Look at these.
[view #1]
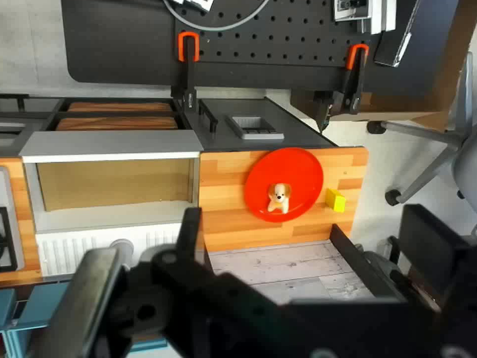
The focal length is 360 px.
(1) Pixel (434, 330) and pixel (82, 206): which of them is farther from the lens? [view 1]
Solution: Pixel (82, 206)
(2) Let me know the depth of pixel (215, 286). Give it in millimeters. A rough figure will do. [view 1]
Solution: 92 millimetres
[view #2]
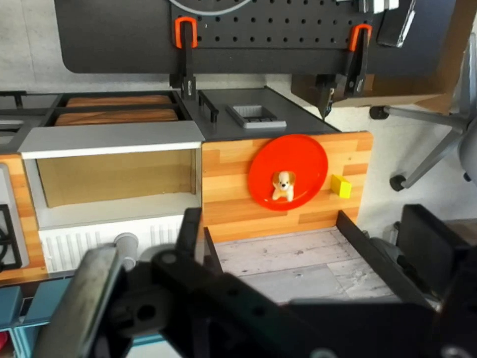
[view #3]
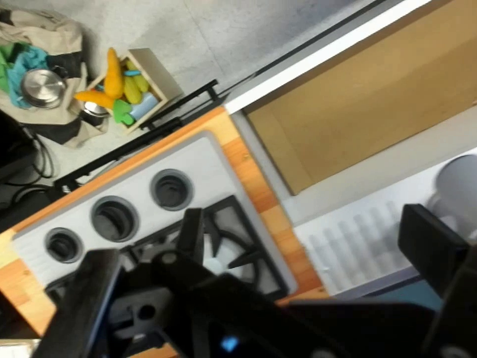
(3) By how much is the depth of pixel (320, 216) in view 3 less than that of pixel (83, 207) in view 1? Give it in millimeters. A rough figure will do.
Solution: 403 millimetres
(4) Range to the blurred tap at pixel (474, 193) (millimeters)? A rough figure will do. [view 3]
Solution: 338 millimetres
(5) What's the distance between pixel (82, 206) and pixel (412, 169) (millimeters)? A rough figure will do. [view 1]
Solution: 1323 millimetres
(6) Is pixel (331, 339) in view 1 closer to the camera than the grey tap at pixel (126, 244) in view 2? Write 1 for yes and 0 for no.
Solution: 1
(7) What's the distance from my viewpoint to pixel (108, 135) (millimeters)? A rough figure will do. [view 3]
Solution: 1059 millimetres
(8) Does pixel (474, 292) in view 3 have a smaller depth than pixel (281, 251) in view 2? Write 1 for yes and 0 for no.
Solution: 1
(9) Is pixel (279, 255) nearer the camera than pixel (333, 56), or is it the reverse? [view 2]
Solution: Pixel (333, 56)
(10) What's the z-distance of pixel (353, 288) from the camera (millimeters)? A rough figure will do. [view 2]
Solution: 697 millimetres
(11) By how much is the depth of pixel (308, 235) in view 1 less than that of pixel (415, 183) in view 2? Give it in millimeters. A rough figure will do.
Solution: 714 millimetres
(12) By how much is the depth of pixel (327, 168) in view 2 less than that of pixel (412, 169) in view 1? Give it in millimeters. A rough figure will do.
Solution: 775 millimetres
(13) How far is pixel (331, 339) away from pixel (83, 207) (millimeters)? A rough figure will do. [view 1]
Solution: 828 millimetres
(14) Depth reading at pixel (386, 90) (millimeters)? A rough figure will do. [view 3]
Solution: 445 millimetres
